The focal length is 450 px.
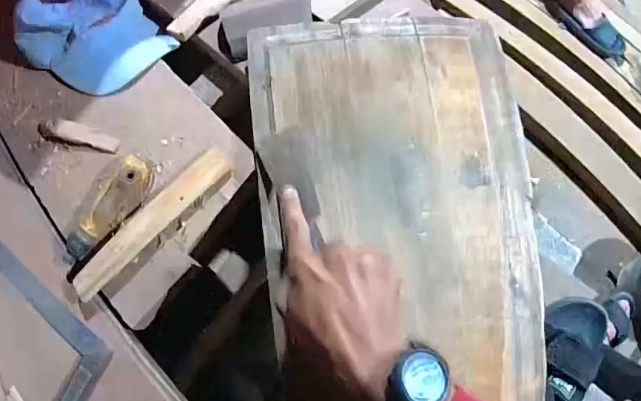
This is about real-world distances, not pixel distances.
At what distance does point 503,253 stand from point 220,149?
0.30 metres

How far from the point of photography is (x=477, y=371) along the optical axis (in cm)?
40.6

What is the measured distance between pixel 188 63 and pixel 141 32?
0.239ft

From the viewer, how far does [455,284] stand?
41.9 cm

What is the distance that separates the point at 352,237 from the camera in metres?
0.42

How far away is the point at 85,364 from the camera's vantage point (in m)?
0.40

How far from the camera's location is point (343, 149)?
432 millimetres

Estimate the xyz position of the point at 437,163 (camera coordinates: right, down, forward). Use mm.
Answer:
(114, -37, 433)

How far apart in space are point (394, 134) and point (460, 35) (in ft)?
0.47

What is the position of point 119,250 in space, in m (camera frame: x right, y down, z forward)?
(-0.195, 0.044, 0.408)

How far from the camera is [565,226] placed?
3.987ft

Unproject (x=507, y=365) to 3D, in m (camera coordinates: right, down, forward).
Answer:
(0.192, 0.162, 0.411)

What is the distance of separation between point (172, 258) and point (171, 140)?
126 mm

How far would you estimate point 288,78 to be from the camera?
0.44 metres

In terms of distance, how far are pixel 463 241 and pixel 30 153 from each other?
49.8cm

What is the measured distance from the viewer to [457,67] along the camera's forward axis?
446mm

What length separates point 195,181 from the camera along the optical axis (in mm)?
426
